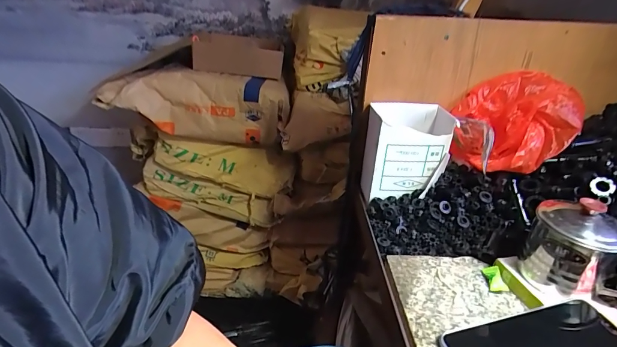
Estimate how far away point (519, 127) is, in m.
0.467
